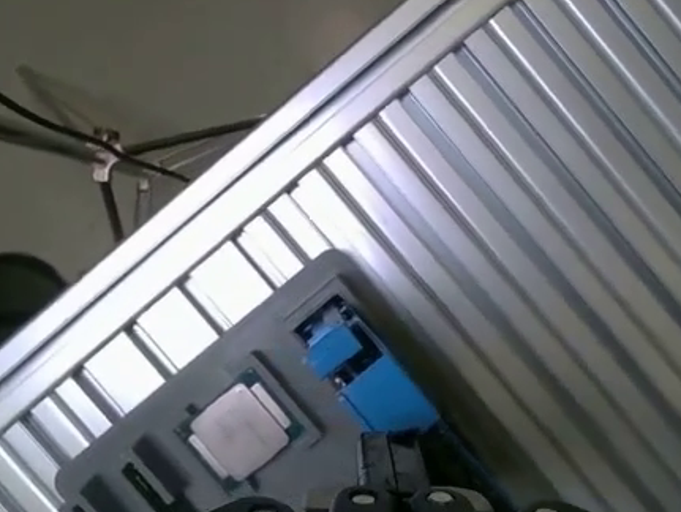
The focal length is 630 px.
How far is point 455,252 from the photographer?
13.79 inches

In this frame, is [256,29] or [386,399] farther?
[256,29]

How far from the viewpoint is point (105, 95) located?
1133mm

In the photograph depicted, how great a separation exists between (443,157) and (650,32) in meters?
0.137

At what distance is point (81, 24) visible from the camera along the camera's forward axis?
1.135 metres

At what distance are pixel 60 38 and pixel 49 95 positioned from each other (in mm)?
106

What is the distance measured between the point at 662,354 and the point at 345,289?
18.4 cm

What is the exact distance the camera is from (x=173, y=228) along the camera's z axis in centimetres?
34.4

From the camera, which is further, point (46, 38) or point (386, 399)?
point (46, 38)

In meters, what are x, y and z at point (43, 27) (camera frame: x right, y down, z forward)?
(-0.542, -0.417, 1.134)

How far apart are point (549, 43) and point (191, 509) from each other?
325 millimetres

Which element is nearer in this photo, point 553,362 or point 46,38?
point 553,362

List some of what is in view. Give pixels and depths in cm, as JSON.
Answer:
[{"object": "small square silver processor chip", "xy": [244, 430], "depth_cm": 32.6}]

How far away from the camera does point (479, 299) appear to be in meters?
0.350

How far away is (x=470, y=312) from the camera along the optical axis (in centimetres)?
35.0

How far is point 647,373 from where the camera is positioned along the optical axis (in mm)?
352

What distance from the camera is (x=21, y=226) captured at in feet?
3.699

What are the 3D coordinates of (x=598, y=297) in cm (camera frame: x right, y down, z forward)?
(14.4, 2.4, 35.1)
